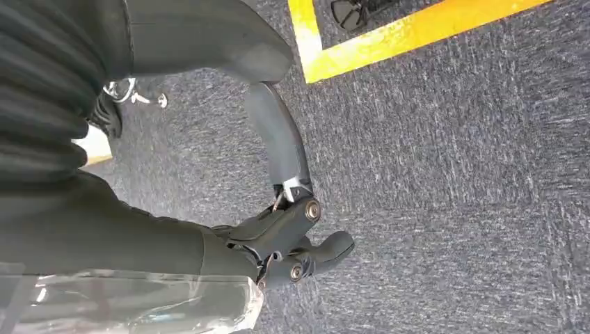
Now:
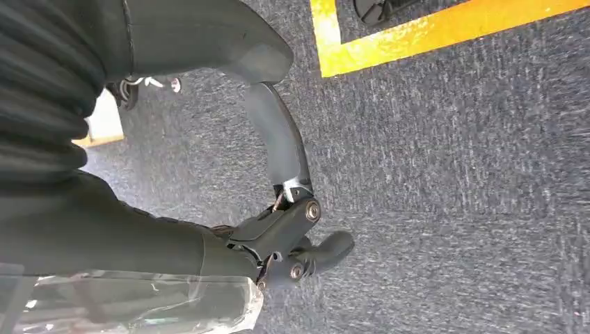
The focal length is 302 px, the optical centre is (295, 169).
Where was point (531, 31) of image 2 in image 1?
[501, 27]
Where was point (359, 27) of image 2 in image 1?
[339, 33]
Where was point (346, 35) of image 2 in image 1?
[327, 41]
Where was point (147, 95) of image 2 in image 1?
[134, 113]
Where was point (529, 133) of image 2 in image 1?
[507, 124]
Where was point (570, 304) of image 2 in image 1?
[562, 288]
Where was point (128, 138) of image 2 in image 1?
[116, 157]
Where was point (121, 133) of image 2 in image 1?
[109, 154]
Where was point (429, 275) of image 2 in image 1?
[424, 271]
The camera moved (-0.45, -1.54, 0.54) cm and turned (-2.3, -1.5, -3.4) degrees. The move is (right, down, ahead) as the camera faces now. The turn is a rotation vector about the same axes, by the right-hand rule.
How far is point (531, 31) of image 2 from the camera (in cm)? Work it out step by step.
In image 1: (501, 27)
Lens distortion: small
Without the rotation = (501, 27) rotated by (2.3, 1.5, 3.4) degrees = (526, 22)
Parallax in y = 22 − 31 = -9 px, too small to triangulate
Depth ≈ 45.8 cm
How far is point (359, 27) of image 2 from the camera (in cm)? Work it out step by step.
In image 1: (339, 33)
Lens distortion: small
Without the rotation = (339, 33) rotated by (2.3, 1.5, 3.4) degrees = (357, 21)
Parallax in y = 21 − 27 = -6 px, too small to triangulate
Depth ≈ 61.5 cm
